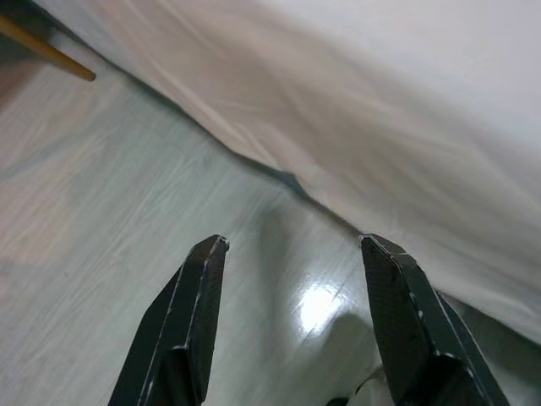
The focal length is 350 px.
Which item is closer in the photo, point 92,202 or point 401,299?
point 401,299

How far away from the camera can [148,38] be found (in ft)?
1.194

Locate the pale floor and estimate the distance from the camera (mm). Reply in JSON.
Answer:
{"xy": [110, 238], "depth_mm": 681}

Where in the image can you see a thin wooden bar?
[47,49]

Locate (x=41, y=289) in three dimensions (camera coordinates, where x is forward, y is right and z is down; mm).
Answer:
(666, -451, 170)

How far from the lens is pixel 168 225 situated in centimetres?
67.4

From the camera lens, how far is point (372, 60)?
0.644 ft

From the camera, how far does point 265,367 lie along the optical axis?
59.6cm

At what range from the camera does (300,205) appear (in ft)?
2.128

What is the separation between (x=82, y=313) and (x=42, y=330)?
0.264ft

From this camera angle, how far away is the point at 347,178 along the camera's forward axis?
314mm

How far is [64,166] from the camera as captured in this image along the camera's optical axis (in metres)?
0.730

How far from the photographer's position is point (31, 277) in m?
0.673

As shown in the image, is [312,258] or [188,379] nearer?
[188,379]

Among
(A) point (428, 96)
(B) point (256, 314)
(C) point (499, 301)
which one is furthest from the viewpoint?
(B) point (256, 314)

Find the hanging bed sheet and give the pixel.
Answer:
(354, 126)

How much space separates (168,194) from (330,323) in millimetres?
393

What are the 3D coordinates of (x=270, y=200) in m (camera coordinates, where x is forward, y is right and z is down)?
(0.658, -0.005, -0.004)

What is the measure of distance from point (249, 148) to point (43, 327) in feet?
1.819

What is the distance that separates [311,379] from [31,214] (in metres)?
0.641
